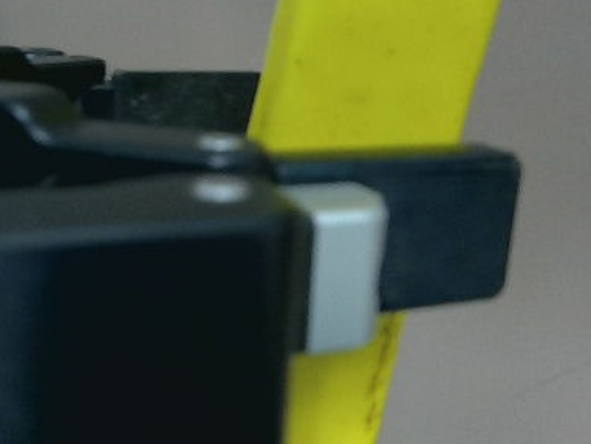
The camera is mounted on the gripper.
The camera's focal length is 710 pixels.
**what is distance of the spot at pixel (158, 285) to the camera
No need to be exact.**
6 cm or so.

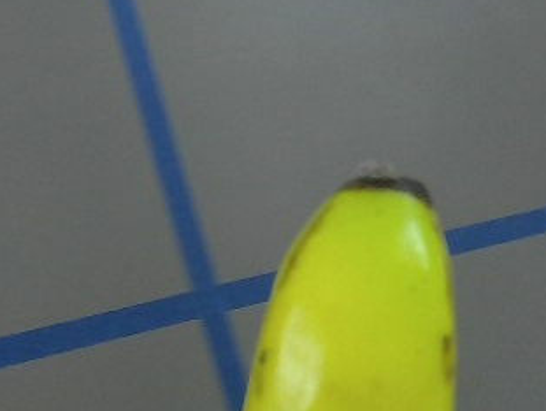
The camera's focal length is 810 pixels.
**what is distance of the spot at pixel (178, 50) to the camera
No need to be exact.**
32 cm or so.

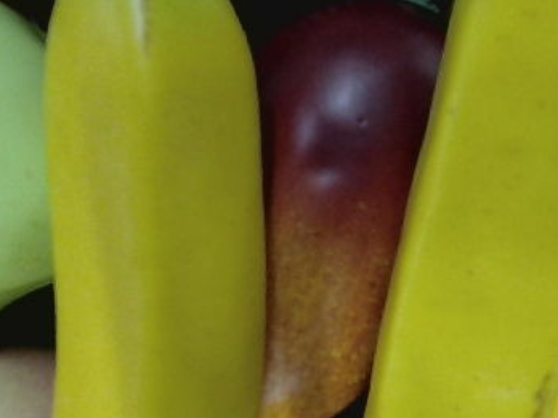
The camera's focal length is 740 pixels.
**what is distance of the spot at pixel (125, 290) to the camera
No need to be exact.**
14 cm or so.

